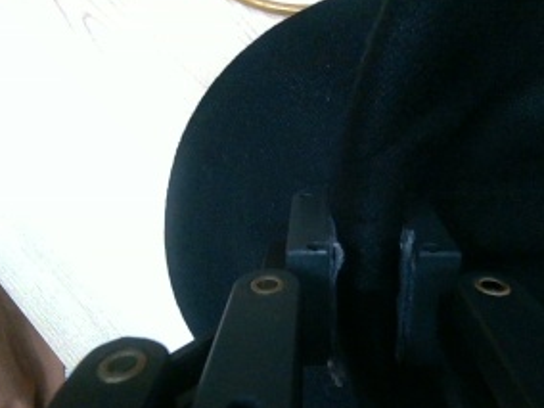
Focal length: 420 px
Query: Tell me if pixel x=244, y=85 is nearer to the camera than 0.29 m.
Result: Yes
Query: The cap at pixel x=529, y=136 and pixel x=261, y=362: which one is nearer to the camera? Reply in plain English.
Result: Pixel x=261, y=362 is nearer.
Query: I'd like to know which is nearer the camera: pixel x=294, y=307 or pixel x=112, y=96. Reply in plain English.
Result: That's pixel x=294, y=307.
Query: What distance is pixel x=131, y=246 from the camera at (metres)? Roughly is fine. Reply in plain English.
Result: Roughly 0.23 m from the viewpoint.
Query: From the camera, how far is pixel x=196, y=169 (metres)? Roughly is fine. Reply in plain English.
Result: I'd estimate 0.17 m.
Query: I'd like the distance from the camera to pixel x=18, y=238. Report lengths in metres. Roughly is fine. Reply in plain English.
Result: 0.24 m.
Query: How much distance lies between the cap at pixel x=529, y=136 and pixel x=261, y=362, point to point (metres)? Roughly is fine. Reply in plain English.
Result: Around 0.10 m.
